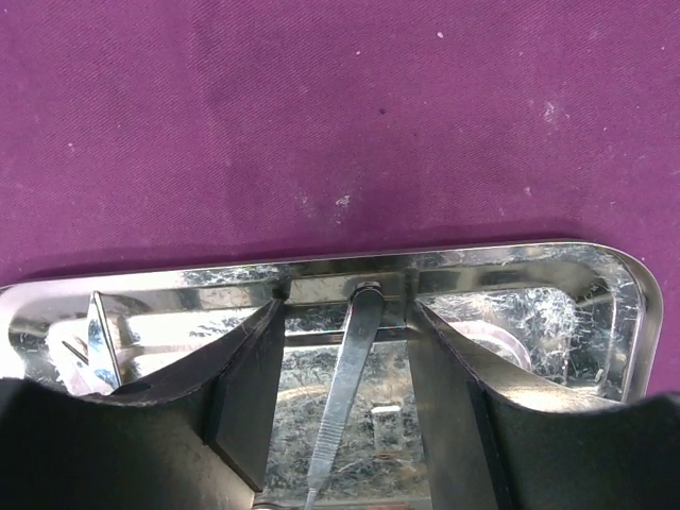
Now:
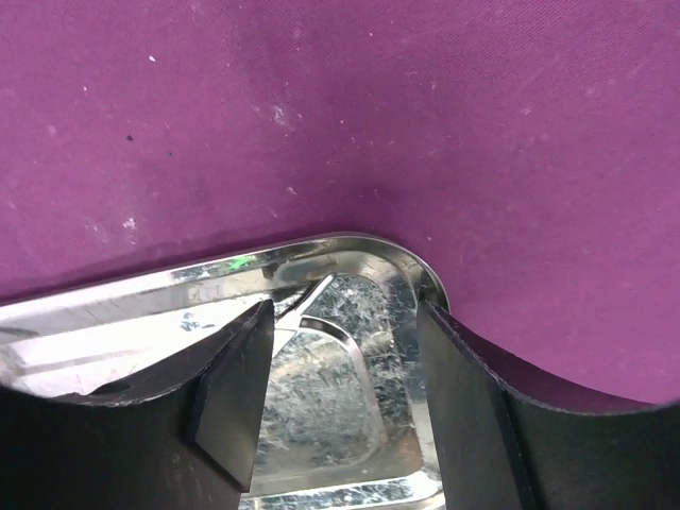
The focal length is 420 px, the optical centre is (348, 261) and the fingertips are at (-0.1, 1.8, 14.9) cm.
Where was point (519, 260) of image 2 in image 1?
out of view
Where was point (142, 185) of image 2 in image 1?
[376, 162]
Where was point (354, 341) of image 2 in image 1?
[529, 358]
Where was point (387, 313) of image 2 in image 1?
[572, 332]
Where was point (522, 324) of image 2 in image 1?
out of view
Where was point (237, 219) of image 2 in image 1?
[460, 212]
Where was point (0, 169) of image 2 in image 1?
[230, 122]
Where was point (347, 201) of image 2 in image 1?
[579, 209]
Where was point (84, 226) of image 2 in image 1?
[292, 197]
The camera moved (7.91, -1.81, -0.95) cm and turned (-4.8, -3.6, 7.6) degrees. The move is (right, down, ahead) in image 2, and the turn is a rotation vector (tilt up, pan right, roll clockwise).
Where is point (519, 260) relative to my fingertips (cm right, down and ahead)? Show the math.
Match in image 1: out of view, so can't triangulate
Depth by eye ≈ 14.5 cm
Right of the camera = (x − centre x) × depth / focal length = (519 − 348) × 14.5 / 420 = 5.9 cm
Down from the camera = (y − centre y) × depth / focal length = (260 − 261) × 14.5 / 420 = 0.0 cm
From the fingertips = (right, down, depth) − fingertips = (5.9, 0.0, 14.5) − (-0.1, 1.8, 14.9) = (6.0, -1.8, -0.4) cm
If I closed now, would that point be between the fingertips? no
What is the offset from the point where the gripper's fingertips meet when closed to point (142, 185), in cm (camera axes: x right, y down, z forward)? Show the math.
Match in image 1: (376, 162)
Lens distortion: small
With the camera's turn undone = (376, 162) rotated by (4.8, 3.6, -7.6) degrees = (387, 119)
Disparity in x = 387 − 142 = 245 px
Pixels from centre = 387 − 348 = 39 px
Depth = (focal length × move right − pixels from centre × move ahead) / disparity = (420 × 7.91 − 39 × (-0.95)) / 245 = (3322.2 − (-37.05)) / 245 = 3359.25 / 245 = 13.7 cm
Right of the camera = (x − centre x) × depth / focal length = (142 − 348) × 13.7 / 420 = -6.7 cm
Down from the camera = (y − centre y) × depth / focal length = (185 − 261) × 13.7 / 420 = -2.5 cm
From the fingertips = (right, down, depth) − fingertips = (-6.7, -2.5, 13.7) − (-0.1, 1.8, 14.9) = (-6.6, -4.3, -1.2) cm
If I closed now, would that point be between the fingertips? no
